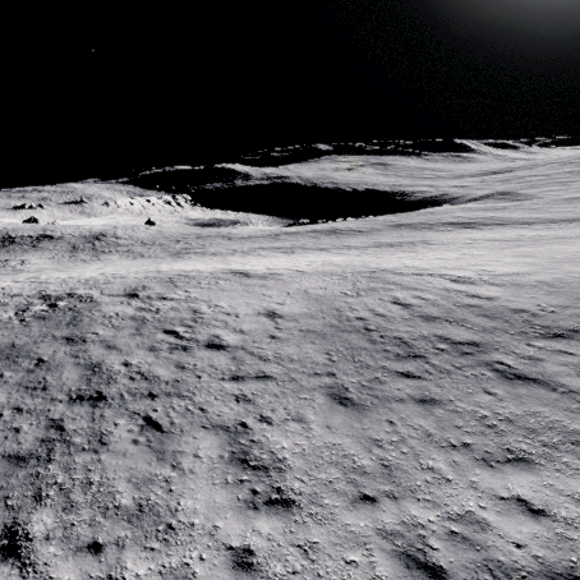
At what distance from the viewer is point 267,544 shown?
20.5ft

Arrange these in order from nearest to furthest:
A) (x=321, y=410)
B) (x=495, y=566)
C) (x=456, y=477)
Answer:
(x=495, y=566), (x=456, y=477), (x=321, y=410)

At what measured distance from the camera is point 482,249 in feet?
99.7

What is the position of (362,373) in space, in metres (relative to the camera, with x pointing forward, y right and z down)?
(10.64, 1.82, 2.05)

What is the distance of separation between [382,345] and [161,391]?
20.2 feet

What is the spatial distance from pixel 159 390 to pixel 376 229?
4814cm

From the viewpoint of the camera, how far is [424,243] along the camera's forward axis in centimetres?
3959

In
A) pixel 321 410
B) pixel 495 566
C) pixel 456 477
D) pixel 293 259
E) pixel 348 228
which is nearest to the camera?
pixel 495 566

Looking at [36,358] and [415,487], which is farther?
[36,358]

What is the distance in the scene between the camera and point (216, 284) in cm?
2102

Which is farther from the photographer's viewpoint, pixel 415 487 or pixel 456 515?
pixel 415 487

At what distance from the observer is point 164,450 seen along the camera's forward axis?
8406mm

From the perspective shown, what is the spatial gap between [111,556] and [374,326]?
9341 mm

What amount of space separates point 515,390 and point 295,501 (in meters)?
5.60

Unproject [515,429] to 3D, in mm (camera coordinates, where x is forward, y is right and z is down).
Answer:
(8129, 4289, 2607)

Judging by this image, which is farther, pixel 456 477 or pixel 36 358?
pixel 36 358

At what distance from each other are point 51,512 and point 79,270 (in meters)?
32.7

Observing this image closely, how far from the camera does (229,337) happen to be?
1351 cm

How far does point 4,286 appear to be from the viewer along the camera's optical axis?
78.7 feet

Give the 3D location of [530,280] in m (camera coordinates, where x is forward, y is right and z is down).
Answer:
(17.35, 10.20, -0.48)

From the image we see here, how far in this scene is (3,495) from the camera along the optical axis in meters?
7.62

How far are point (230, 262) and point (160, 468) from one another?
26005 mm

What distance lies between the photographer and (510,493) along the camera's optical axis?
6.71m
